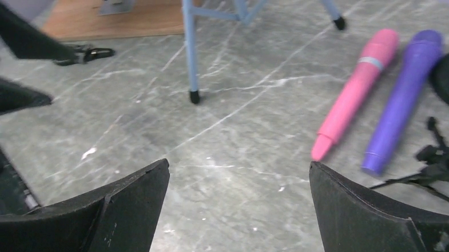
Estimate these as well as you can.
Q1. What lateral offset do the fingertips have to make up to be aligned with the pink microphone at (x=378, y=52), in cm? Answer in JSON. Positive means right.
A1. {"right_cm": 20.2}

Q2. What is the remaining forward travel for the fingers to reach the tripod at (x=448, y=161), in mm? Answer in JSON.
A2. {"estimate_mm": 56}

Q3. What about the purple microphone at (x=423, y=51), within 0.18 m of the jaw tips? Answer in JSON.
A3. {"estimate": false}

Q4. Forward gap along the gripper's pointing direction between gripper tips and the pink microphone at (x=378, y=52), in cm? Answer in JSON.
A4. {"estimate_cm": 25.3}

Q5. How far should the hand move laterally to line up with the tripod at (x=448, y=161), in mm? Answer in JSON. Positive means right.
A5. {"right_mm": 205}

